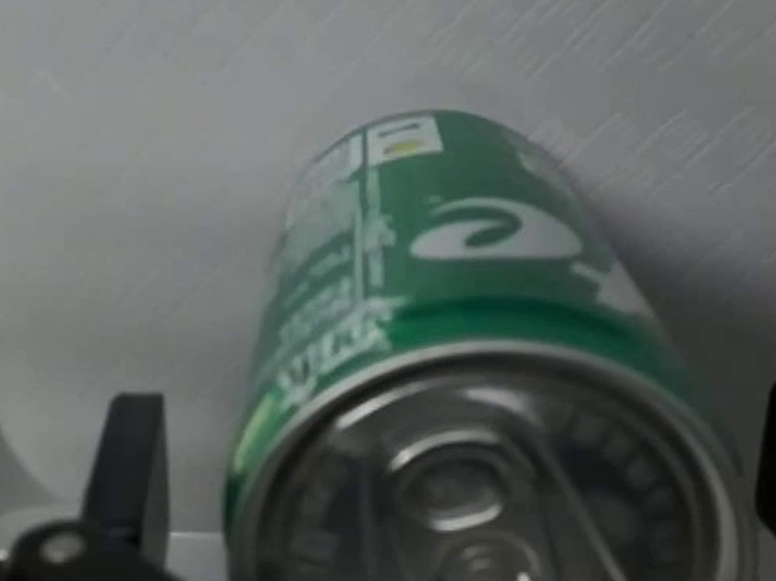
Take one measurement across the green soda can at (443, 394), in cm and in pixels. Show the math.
Physical span ~ 4.6 cm
Endpoints: (248, 402), (692, 386)
Span in the image = sqrt((692 - 248)**2 + (402 - 386)**2) = 444 px
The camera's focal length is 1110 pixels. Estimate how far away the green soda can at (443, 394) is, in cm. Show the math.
Depth = focal length * physical span / span in the image = 1110 * 4.6 / 444 = 11.5 cm
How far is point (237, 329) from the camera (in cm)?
22.1
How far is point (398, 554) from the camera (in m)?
0.12
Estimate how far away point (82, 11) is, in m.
0.20
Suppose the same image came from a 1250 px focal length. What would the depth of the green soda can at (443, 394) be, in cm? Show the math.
Depth = focal length * physical span / span in the image = 1250 * 4.6 / 444 = 13.0 cm
